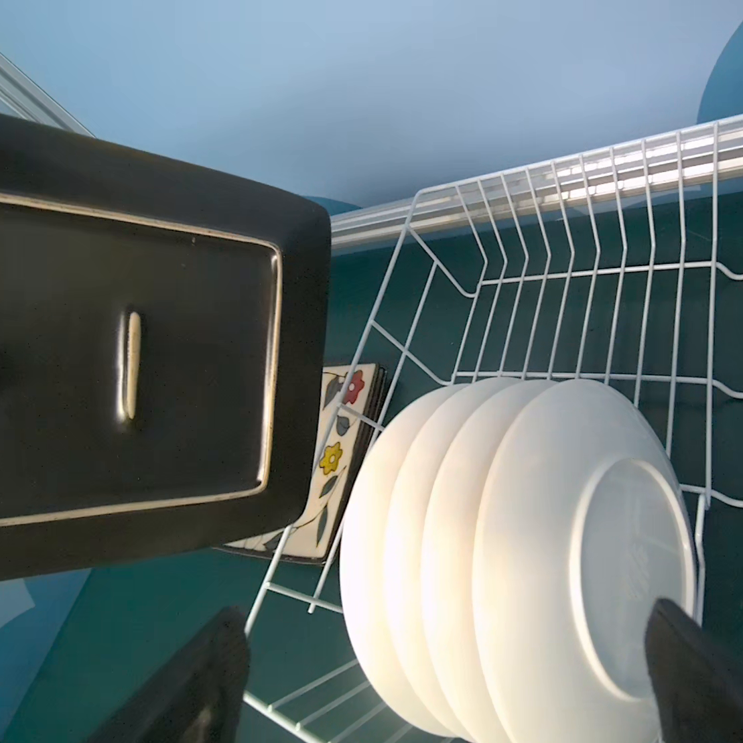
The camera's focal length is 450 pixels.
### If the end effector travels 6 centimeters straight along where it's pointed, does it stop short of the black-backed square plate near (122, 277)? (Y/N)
Y

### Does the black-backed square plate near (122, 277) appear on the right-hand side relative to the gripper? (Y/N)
N

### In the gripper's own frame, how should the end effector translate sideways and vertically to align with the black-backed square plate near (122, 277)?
15.4 centimeters to the left, 3.0 centimeters up

